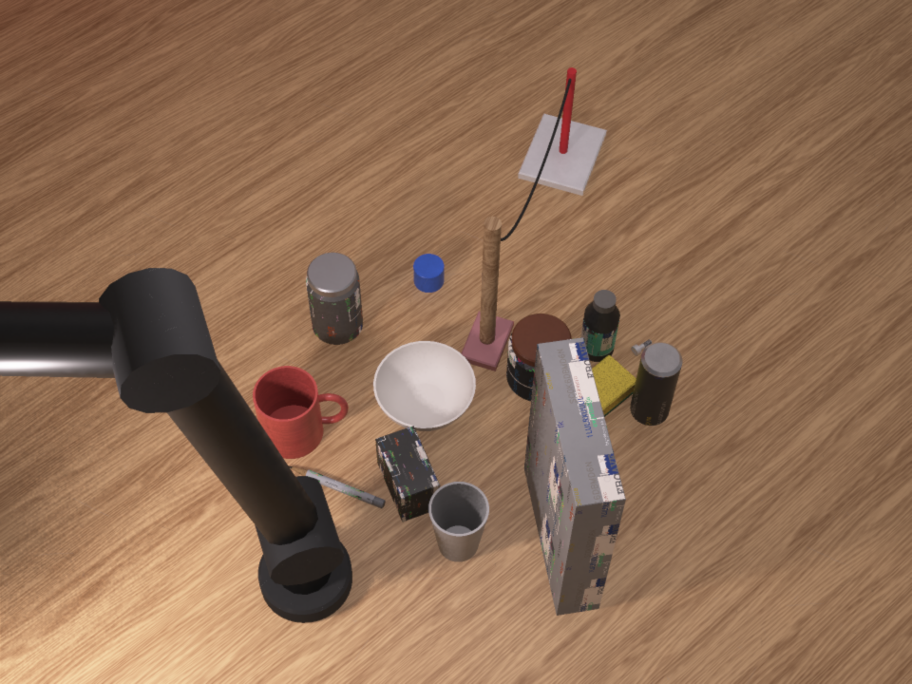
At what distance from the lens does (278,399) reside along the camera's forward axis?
6.048 ft

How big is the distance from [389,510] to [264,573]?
185 millimetres

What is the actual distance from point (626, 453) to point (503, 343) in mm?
232

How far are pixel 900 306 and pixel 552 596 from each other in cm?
68.0

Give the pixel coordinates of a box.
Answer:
(572, 476)

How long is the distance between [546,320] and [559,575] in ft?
1.179

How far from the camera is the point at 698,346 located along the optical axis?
192.7cm

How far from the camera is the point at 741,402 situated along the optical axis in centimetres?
187.8

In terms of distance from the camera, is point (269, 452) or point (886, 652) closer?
point (269, 452)

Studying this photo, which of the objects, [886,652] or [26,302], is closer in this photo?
[26,302]

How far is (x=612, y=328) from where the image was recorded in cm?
184.7

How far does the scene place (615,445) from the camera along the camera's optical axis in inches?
72.45

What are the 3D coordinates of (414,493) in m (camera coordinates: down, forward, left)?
(0.190, 1.723, 0.052)

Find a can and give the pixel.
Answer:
(655, 383)

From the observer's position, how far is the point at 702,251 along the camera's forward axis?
201.8 cm

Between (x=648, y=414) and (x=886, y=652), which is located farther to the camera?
(x=648, y=414)

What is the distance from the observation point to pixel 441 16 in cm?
228.0

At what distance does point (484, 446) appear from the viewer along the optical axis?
1.838 m

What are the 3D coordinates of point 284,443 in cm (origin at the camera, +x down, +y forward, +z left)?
(13.2, 178.9, 22.3)
